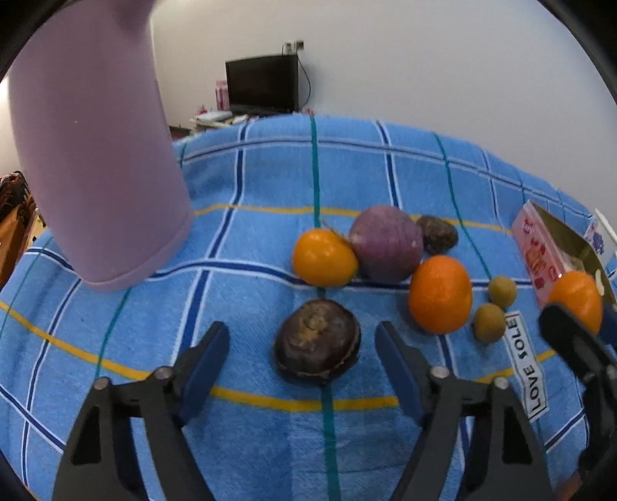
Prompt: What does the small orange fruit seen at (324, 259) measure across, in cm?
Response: Around 4.0 centimeters, I'd say.

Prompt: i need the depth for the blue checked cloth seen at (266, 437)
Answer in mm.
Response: It's about 87 millimeters away.

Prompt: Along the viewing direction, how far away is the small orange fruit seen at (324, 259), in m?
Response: I'd estimate 0.134 meters.

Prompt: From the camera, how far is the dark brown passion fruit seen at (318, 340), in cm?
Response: Somewhere near 10.5 centimeters.

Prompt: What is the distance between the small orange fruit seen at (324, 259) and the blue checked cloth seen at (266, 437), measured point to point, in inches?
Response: Somewhere around 3.9 inches.

